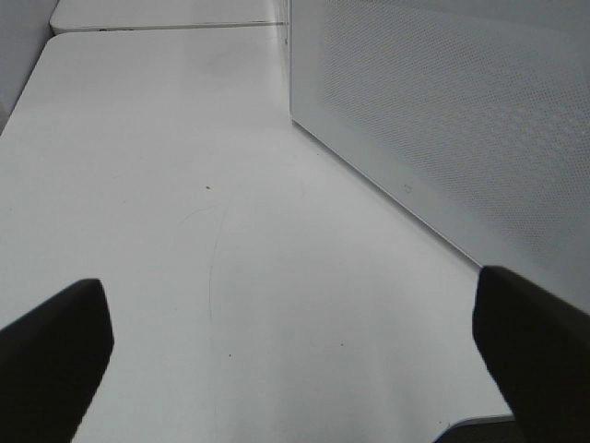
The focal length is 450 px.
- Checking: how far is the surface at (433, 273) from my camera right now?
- 40.9 cm
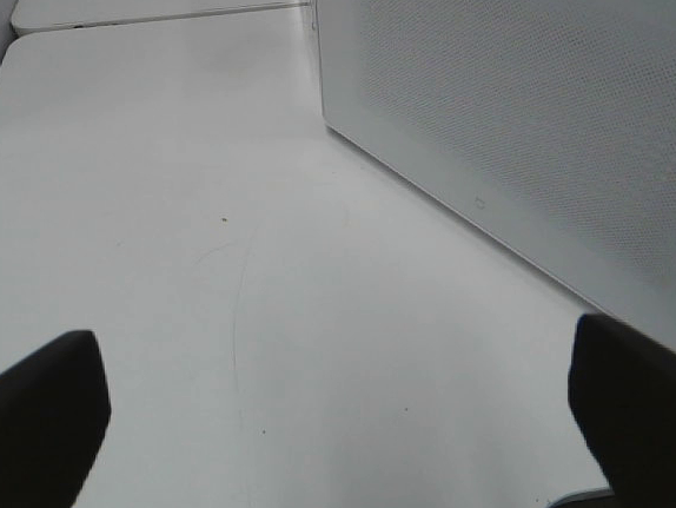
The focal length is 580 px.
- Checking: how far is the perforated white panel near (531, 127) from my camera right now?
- 33.9 cm
